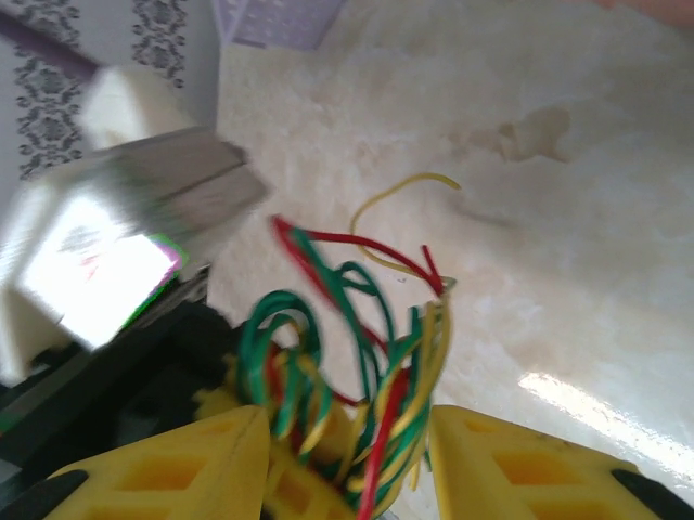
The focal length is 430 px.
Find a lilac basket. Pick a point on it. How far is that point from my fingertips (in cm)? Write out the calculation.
Where the fingertips would meet: pixel (350, 425), depth ≈ 9.3 cm
Lilac basket: pixel (293, 24), depth ≈ 35.1 cm
Ahead = object depth − fingertip depth = 35.1 − 9.3 = 25.8 cm
Right of the fingertips ≈ -4.5 cm
Down from the fingertips ≈ -23.5 cm
Distance = √(ahead² + right² + down²) = √(25.8² + (-4.5)² + (-23.5)²) = 35.2 cm
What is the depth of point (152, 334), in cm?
12.6
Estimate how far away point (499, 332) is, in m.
0.239
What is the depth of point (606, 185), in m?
0.190
